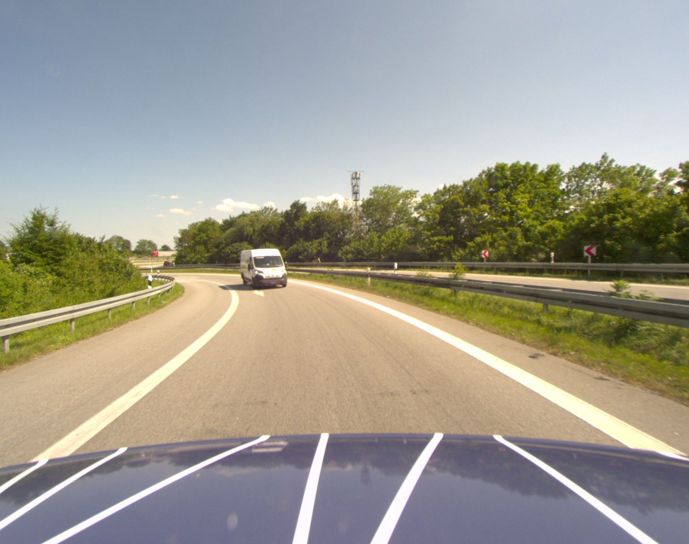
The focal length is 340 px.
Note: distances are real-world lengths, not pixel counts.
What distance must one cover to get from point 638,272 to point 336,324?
14229 millimetres

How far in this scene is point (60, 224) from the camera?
48.0ft

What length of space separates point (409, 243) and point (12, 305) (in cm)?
3155

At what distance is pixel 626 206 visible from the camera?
746 inches

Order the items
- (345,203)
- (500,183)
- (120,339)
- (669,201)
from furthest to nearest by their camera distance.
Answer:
(345,203), (500,183), (669,201), (120,339)

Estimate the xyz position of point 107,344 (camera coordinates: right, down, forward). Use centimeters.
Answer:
(-557, 170, 759)

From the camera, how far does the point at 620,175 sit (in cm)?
2491

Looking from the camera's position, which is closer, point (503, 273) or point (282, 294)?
point (282, 294)

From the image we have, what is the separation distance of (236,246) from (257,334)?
64.3 m

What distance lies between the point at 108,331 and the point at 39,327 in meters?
2.07

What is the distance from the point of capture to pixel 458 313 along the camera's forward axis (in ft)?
29.5

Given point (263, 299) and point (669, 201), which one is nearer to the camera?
point (263, 299)

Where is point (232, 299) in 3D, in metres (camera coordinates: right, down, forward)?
(-5.52, 1.32, 16.24)

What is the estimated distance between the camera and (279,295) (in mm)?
16550

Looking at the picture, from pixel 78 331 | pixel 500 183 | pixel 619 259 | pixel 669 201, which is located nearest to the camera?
pixel 78 331

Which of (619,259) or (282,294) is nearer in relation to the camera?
(282,294)

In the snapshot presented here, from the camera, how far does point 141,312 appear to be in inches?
456

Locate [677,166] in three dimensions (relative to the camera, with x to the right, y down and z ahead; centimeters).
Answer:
(2292, -733, 2455)

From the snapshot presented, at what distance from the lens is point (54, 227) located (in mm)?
14352

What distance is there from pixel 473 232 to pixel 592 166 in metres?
10.4

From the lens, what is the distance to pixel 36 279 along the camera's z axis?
13105 millimetres

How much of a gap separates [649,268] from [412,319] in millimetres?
12306

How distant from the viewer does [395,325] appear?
325 inches
